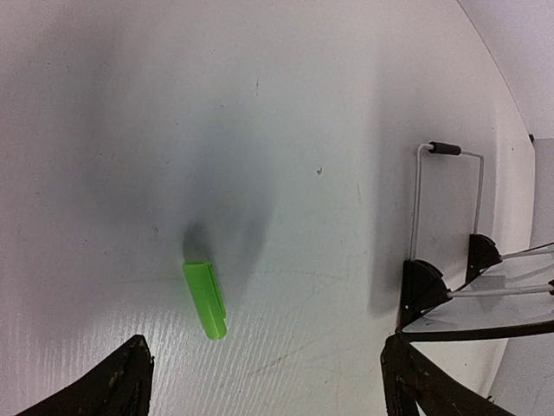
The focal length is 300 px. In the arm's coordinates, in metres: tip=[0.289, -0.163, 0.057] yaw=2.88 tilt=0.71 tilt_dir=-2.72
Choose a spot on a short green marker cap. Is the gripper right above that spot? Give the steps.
Short green marker cap: pixel (202, 285)
Where the gripper would land: (213, 306)
Gap right in the picture ~ -0.004 m
Gap up in the picture ~ 0.011 m
Picture right, in the arm's axes = (cos(yaw), sin(yaw)) = (cos(2.88), sin(2.88)) = (-0.966, 0.259)
Picture up, in the arm's axes = (-sin(yaw), cos(yaw)) = (-0.259, -0.966)
Move = gap right * picture right + gap up * picture up = -0.004 * (-0.966, 0.259) + 0.011 * (-0.259, -0.966) = (0.001, -0.012) m
New position = tip + move = (0.289, -0.163) + (0.001, -0.012) = (0.290, -0.175) m
Length of the move = sqrt(0.001**2 + (-0.012)**2) = 0.012 m
Lined up (within 0.02 m)? 0.012 < 0.02, so yes
